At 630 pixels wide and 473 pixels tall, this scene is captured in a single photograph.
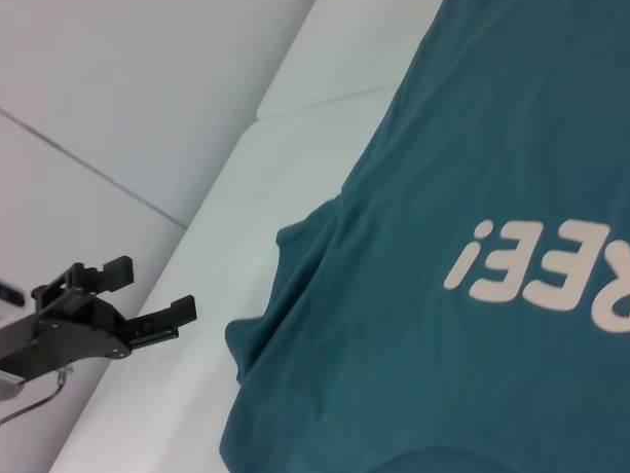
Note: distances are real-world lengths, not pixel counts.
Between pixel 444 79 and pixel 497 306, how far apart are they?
0.772ft

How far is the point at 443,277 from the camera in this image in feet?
1.334

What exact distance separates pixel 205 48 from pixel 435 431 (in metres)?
0.648

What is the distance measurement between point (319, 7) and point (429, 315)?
1.995ft

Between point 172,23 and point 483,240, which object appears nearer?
point 483,240

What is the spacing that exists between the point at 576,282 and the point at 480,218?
0.091 metres

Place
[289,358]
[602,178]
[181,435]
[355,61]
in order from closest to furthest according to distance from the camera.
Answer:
[602,178], [289,358], [181,435], [355,61]

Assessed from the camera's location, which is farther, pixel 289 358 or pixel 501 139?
pixel 289 358

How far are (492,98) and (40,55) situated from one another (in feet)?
1.786

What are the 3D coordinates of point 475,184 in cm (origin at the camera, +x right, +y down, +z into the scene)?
(11.1, -3.6, 43.0)

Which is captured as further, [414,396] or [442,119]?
[442,119]

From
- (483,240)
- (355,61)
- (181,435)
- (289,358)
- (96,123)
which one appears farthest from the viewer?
(96,123)

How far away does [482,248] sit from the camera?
39.4 cm

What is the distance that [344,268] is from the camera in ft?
1.617

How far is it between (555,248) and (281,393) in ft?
0.750

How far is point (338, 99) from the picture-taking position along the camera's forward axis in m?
0.678

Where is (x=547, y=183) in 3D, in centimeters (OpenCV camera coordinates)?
(14.1, -3.2, 38.1)

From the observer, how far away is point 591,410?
29.0 cm

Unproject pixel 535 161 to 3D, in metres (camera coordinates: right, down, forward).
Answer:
(0.140, -0.047, 0.397)

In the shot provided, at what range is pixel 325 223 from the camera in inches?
21.49

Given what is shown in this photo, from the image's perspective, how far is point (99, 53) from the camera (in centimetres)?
77.5

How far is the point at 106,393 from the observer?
74.5 cm

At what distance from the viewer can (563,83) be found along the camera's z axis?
41.5 centimetres
